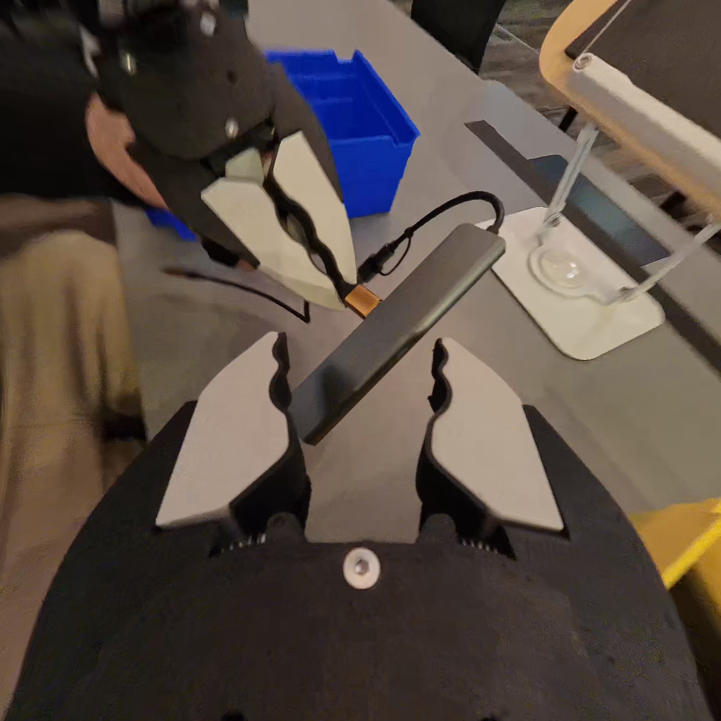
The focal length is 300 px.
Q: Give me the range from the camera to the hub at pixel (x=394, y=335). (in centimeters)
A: Approx. 14.7 cm.
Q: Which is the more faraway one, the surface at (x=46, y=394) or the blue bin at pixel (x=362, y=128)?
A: The blue bin at pixel (x=362, y=128).
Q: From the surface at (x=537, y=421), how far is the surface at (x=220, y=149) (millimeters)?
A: Approx. 179 mm.
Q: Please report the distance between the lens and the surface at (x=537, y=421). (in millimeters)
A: Approx. 83 mm.
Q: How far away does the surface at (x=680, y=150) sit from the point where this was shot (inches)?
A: Approx. 8.7 in.
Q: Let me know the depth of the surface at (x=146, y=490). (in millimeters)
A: Approx. 64 mm.
